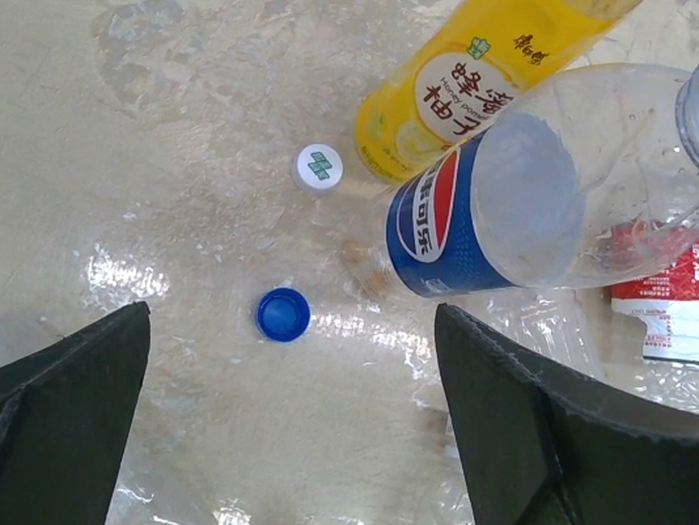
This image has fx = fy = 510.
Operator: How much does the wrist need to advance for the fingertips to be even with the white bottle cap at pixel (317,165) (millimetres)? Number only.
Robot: 154
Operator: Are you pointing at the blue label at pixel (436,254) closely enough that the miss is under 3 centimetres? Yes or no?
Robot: no
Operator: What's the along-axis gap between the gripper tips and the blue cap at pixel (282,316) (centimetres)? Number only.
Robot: 8.0
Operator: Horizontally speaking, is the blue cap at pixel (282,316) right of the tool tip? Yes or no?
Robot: no
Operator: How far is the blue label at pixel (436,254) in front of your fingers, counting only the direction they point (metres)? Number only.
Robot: 0.052
